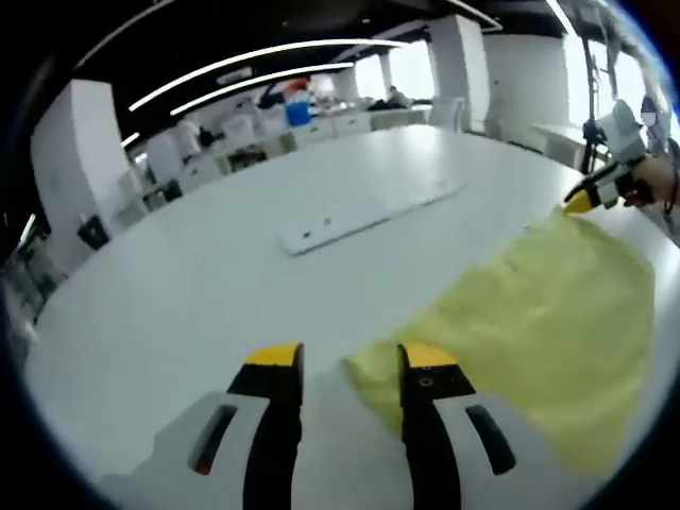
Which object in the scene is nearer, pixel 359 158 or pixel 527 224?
pixel 527 224

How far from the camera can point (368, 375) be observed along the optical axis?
0.123 m

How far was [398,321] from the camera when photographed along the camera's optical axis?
15.5 centimetres

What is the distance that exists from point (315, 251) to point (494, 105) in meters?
3.915

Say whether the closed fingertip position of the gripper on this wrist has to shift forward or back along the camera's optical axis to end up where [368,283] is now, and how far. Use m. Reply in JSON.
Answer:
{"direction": "forward", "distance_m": 0.066}

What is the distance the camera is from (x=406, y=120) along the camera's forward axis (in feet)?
7.745

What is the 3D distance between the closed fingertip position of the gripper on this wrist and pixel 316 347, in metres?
0.035

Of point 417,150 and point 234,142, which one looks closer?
point 417,150

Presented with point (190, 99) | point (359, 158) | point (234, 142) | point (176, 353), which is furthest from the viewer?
point (190, 99)

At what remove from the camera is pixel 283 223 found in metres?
0.301

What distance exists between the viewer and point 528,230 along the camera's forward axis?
203 mm

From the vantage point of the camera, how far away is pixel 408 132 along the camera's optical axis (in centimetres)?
75.1

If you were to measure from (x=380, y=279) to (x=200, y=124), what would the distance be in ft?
21.577

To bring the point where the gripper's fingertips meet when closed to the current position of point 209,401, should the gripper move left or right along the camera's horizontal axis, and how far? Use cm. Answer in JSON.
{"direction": "left", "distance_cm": 4.6}

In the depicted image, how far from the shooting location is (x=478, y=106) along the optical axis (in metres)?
2.823

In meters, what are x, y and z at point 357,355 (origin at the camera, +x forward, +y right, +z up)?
(0.136, 0.006, -0.069)

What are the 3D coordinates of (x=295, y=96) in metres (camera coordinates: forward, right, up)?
(4.691, -1.353, 3.955)

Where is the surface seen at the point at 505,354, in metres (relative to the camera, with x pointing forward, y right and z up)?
(0.109, 0.102, -0.068)

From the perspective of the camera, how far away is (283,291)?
0.197 metres

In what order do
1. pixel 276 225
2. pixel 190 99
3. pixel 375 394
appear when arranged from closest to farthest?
pixel 375 394
pixel 276 225
pixel 190 99

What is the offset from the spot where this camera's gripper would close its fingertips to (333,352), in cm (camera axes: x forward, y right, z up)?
(1.8, -0.8, -1.9)

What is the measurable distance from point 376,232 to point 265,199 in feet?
0.821

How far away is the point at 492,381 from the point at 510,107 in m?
4.841

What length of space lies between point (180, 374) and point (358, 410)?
5.98 inches

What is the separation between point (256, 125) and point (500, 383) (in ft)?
7.656

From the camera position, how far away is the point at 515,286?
0.149 metres
